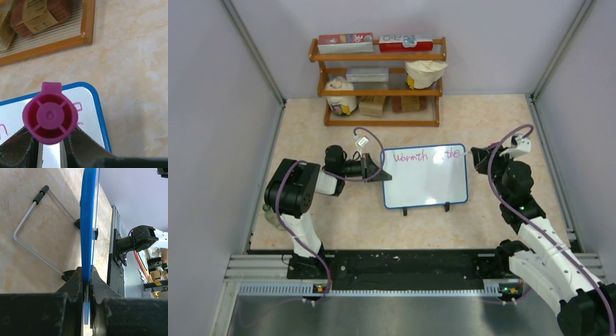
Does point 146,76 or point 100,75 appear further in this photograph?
point 100,75

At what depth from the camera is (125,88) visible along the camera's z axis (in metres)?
0.387

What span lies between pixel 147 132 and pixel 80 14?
1.081 feet

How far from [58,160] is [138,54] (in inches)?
9.70

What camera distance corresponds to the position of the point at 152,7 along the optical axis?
0.455 metres

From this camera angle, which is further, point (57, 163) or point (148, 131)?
point (148, 131)

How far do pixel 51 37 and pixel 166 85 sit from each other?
0.985ft

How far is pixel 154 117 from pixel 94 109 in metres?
0.134

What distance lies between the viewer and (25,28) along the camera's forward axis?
20.82 inches

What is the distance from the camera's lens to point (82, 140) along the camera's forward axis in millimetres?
93

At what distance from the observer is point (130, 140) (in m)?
0.340

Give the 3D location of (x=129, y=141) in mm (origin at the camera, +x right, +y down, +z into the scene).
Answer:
(68, 87, 340)

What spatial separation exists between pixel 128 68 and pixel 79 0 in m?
0.259

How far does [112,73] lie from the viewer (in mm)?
416

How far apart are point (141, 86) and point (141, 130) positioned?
0.253ft

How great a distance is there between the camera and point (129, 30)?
0.450 m

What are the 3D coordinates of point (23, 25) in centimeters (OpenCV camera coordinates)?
(-14.8, -14.5, 52.0)

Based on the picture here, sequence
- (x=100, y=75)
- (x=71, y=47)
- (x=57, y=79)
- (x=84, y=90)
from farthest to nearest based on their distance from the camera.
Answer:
(x=71, y=47), (x=57, y=79), (x=100, y=75), (x=84, y=90)

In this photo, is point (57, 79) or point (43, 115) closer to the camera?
point (43, 115)

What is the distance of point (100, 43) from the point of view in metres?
0.465

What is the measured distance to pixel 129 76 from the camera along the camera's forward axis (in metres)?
0.397

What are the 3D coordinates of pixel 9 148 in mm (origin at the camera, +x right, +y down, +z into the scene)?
(-28, 25, 79)

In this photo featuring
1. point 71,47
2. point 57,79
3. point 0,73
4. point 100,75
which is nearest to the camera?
point 100,75
